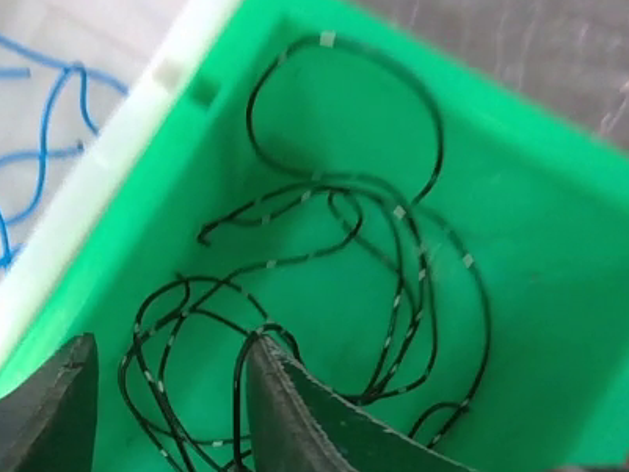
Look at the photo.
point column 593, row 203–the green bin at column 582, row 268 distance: 0.029 metres
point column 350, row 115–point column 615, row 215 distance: 0.063 metres
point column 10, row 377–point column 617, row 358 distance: 0.129 metres
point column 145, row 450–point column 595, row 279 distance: 0.137 metres
